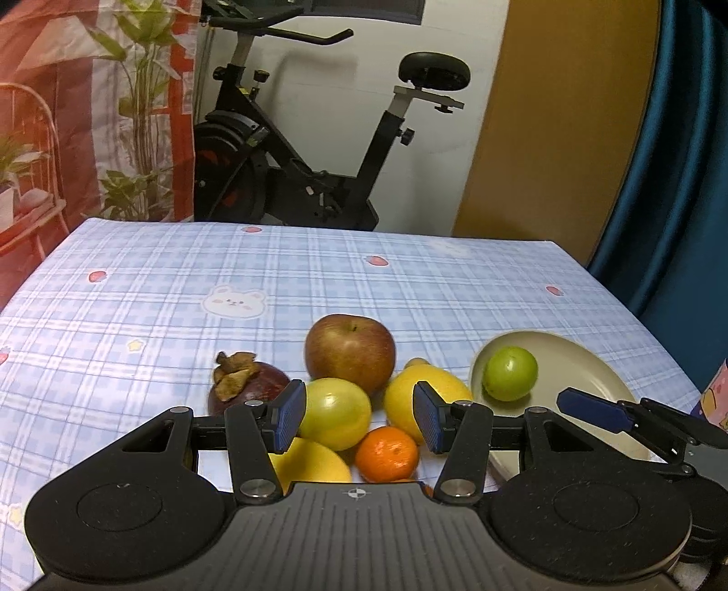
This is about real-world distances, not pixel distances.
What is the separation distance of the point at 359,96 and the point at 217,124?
501 millimetres

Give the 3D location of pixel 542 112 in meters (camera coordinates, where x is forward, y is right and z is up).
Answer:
(0.484, 0.319, 0.349)

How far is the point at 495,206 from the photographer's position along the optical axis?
0.615 m

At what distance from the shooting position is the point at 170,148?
2.592ft

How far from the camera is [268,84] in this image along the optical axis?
1.040m

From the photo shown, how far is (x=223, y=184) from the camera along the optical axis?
1.051 metres

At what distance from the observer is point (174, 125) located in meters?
0.760

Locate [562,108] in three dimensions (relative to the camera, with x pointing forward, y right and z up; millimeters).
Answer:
(467, 355, 356)

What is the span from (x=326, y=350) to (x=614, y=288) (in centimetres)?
65.9

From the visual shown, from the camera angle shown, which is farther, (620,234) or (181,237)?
(620,234)

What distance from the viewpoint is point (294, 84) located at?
103.1 centimetres

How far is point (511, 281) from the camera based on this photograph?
0.430 m

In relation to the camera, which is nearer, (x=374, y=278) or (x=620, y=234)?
(x=374, y=278)

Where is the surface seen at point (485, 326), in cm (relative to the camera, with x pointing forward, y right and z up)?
(34.4, 12.6, -2.1)

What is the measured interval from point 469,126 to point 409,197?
0.362 metres

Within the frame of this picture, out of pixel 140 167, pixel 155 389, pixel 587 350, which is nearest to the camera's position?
pixel 155 389

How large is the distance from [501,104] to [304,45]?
853 millimetres

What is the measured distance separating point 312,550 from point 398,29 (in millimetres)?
1327

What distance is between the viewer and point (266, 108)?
109.4 cm

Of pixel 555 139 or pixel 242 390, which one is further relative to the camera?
pixel 555 139

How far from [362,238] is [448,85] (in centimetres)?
59.1

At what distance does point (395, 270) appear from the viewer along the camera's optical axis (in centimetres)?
40.6

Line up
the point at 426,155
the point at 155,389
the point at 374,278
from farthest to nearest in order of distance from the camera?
the point at 426,155, the point at 374,278, the point at 155,389
